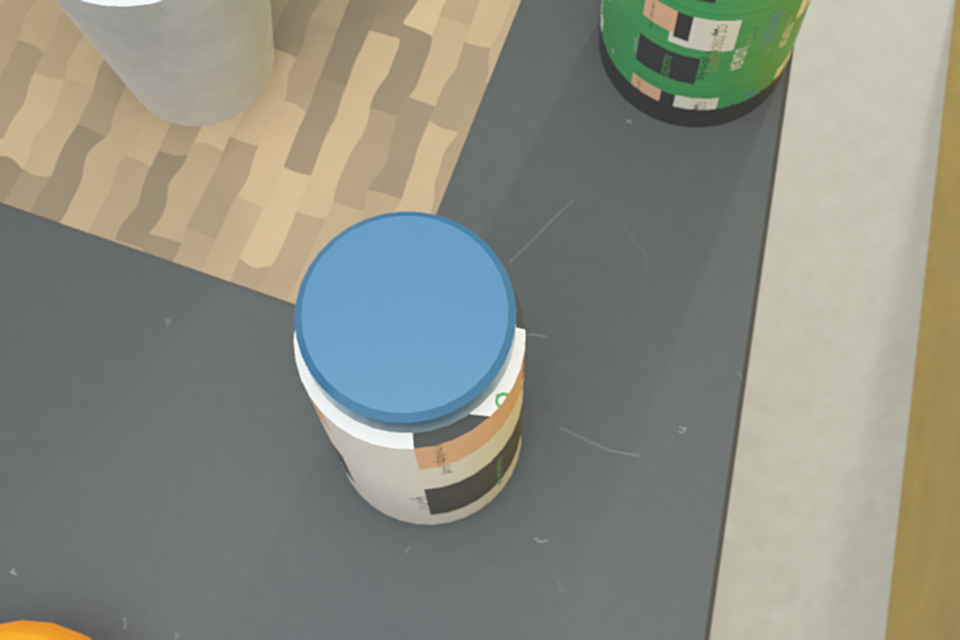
Is the jar at (414, 363) in excess of 80 cm from the lens?
No.
Judge whether the point at (236, 83) lies more than 20 cm away from the camera.
Yes.
Give the 3D distance separating the jar at (414, 363) and the point at (235, 171). Report lengths in cm. A rough figure will do. Leave out the unit.
19
If I'm looking through this camera, how far away is the point at (235, 171), in cm? A rough figure will do. Leave out the unit.
55
depth check: the point at (863, 0) beyond the point at (317, 67)?
Yes.
what's the real distance the point at (199, 122) to the point at (431, 208)
Report lengths in cm. A rough figure will do. Leave out the unit.
9
